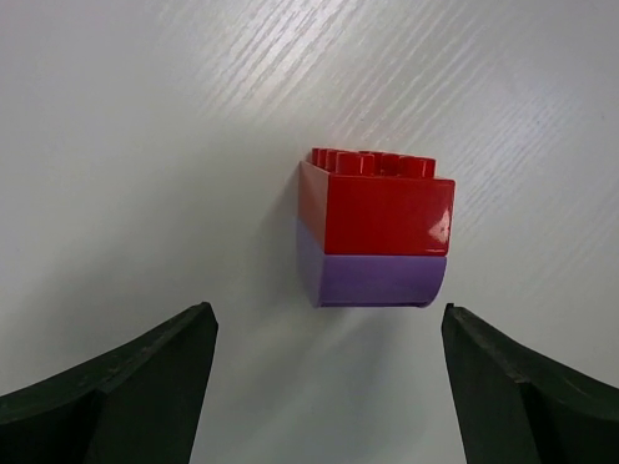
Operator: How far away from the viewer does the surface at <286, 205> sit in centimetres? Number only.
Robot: 17.5
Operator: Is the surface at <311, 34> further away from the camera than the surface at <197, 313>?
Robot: Yes
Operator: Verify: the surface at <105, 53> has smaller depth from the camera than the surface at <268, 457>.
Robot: Yes
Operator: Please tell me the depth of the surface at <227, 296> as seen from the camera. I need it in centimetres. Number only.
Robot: 17.9
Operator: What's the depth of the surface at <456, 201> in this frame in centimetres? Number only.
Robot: 18.2
